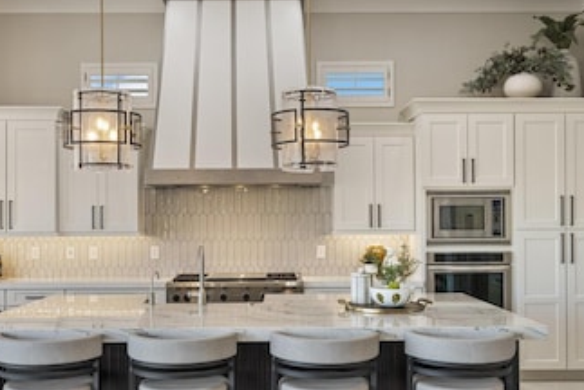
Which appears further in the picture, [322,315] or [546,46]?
[546,46]

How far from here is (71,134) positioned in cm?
380

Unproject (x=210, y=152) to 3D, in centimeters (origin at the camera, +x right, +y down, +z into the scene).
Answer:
(-74, -38, 592)

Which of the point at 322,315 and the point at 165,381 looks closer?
the point at 165,381

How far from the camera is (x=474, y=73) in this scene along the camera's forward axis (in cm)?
682

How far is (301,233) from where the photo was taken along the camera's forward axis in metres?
6.70

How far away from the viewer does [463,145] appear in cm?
619

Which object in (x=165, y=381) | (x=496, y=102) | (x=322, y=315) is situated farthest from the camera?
(x=496, y=102)

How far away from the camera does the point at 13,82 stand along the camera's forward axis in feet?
21.8

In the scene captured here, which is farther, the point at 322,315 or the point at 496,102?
the point at 496,102

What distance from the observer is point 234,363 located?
3.34 m

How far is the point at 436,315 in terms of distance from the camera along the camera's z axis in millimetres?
3825

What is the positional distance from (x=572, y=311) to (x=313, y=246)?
2464 mm

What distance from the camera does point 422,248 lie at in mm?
6125

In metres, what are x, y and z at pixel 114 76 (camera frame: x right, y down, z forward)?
(-1.81, -1.20, 6.67)

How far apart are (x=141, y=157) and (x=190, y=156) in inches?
29.5

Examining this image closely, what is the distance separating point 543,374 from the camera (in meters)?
6.12

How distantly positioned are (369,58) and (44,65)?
331cm

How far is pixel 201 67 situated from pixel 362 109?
1.73 m

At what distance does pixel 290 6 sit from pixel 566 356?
411cm

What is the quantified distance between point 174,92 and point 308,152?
101 inches

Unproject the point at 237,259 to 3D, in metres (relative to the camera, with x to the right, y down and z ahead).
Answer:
(-0.55, 0.65, 6.64)

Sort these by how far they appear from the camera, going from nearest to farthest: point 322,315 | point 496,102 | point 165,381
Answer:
point 165,381 → point 322,315 → point 496,102
